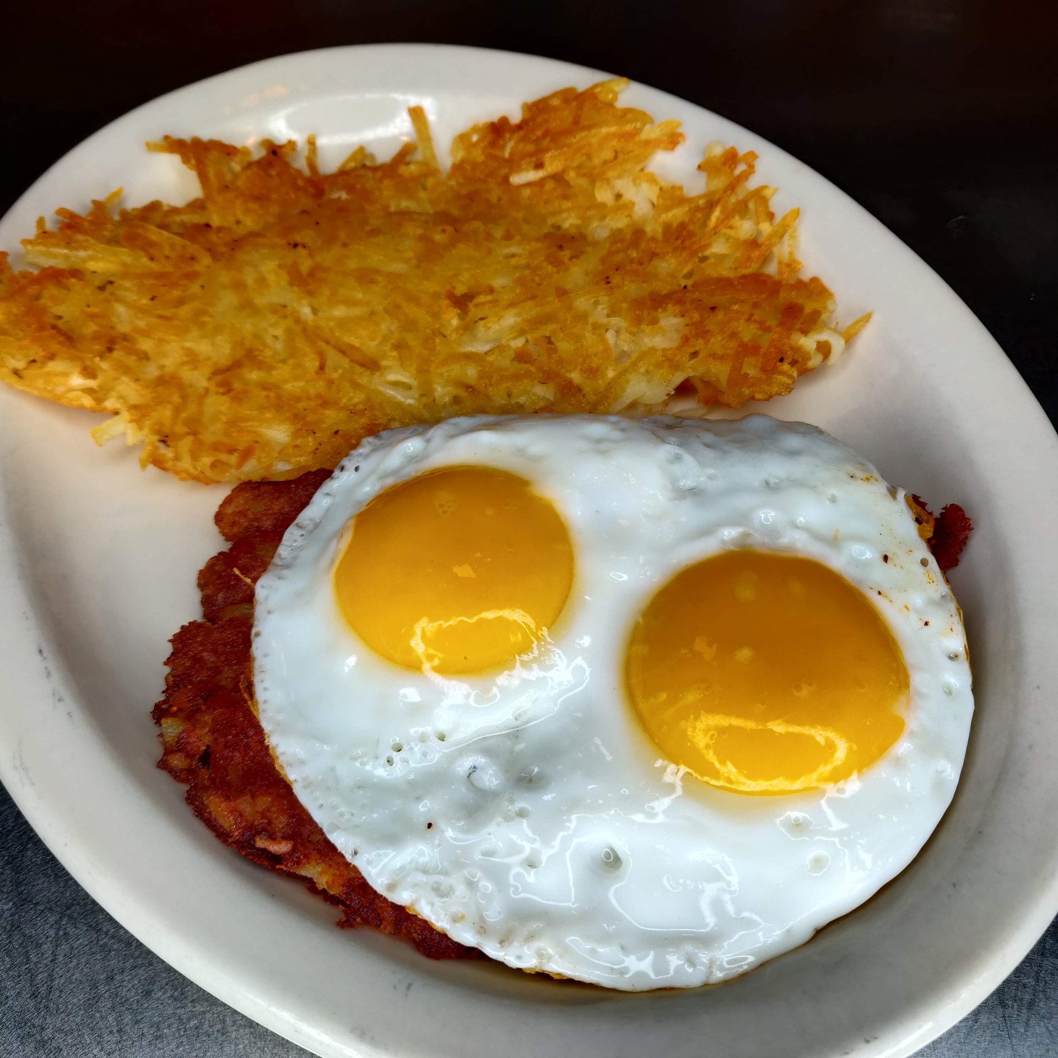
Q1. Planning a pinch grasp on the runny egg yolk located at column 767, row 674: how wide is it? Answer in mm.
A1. 42

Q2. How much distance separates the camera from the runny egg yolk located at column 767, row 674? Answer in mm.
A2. 194

